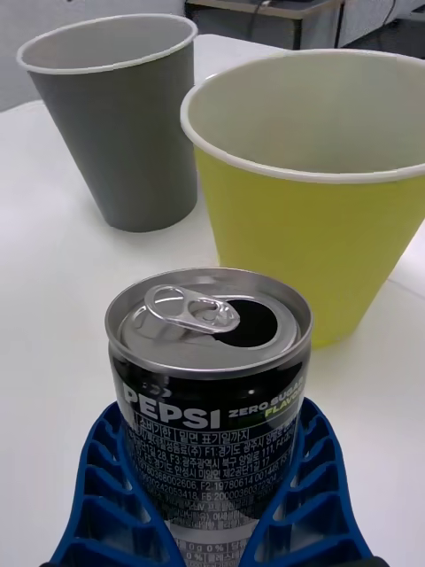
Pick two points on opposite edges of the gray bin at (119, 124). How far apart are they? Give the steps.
Actual size: about 27.1 cm
Edge pixels: (107, 18), (107, 221)
Size in pixels = 221 - 18 = 203 px
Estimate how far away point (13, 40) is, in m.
1.026
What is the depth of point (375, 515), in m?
0.273
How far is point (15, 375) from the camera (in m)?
0.374
